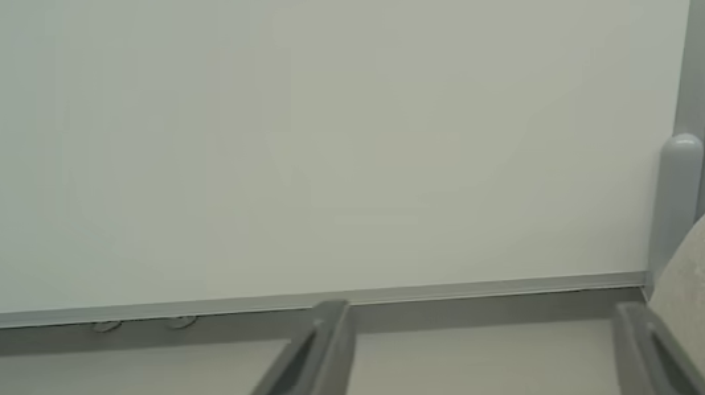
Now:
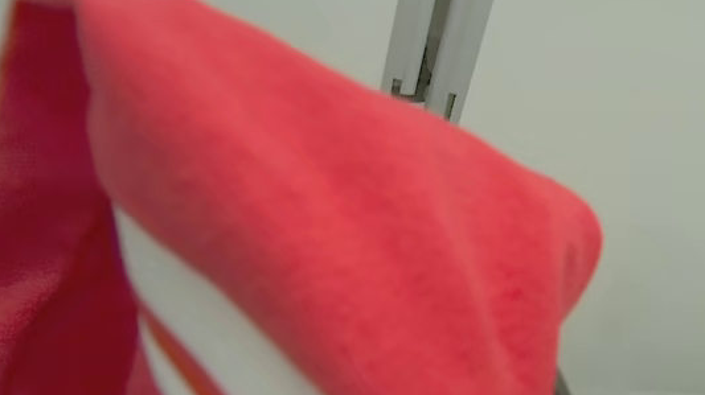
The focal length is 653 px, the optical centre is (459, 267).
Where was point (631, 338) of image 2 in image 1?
out of view
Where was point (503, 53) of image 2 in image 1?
out of view
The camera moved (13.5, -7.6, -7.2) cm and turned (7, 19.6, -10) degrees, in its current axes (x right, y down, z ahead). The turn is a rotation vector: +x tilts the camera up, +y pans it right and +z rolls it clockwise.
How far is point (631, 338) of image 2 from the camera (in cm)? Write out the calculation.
In image 1: out of view, so can't triangulate
Depth by eye ≈ 83.7 cm
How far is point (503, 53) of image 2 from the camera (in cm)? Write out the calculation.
In image 1: out of view, so can't triangulate
Depth by eye ≈ 62.2 cm
